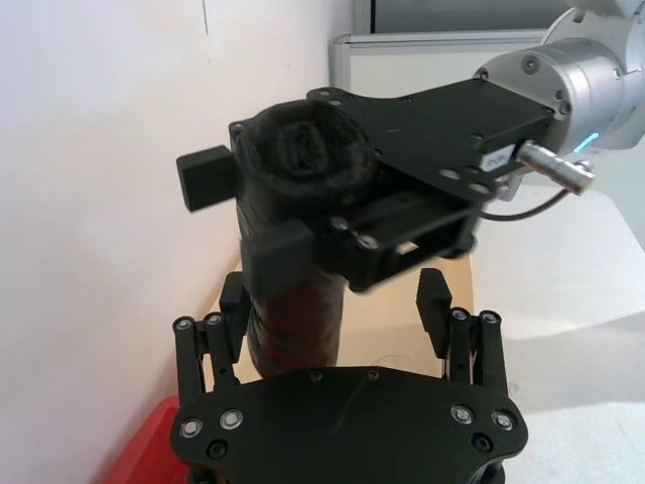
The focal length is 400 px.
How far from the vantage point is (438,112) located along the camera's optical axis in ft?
0.482

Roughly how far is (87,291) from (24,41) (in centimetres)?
15.1

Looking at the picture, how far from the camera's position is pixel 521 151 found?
15.3 centimetres

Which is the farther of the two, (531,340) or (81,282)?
(531,340)

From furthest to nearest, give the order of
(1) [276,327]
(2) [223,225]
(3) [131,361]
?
1. (2) [223,225]
2. (3) [131,361]
3. (1) [276,327]

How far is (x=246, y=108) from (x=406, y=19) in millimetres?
656

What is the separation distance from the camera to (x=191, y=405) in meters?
0.111

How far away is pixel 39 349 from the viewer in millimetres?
237

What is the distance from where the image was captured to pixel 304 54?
2.079 ft

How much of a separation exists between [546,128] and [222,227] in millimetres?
342

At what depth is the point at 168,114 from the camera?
0.322 m

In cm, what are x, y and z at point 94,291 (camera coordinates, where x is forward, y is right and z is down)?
(27.3, -15.8, 3.4)

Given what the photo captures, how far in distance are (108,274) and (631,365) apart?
518 millimetres

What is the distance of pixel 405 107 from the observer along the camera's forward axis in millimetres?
150

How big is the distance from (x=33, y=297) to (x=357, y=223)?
219 millimetres

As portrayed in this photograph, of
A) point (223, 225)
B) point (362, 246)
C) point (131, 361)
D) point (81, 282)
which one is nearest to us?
point (362, 246)

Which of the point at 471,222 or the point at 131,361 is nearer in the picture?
the point at 471,222

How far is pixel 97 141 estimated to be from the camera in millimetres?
256

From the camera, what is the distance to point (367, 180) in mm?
113

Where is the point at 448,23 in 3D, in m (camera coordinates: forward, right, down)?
(0.901, 0.292, -0.504)

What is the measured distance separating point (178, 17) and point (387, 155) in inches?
11.02

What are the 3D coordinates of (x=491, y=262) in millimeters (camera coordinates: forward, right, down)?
(574, 246, 28)

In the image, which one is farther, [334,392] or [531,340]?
[531,340]
